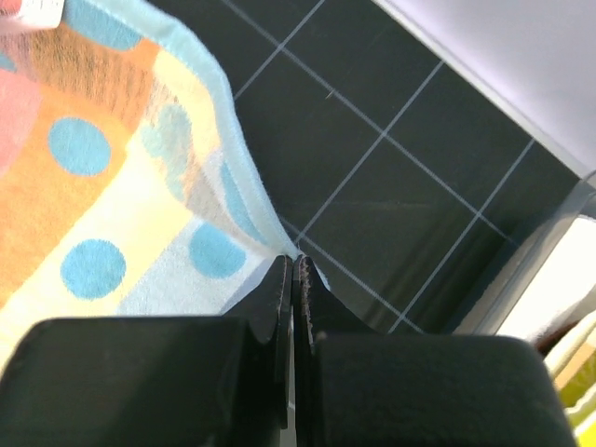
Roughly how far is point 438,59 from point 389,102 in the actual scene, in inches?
2.3 in
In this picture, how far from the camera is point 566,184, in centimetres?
31.2 cm
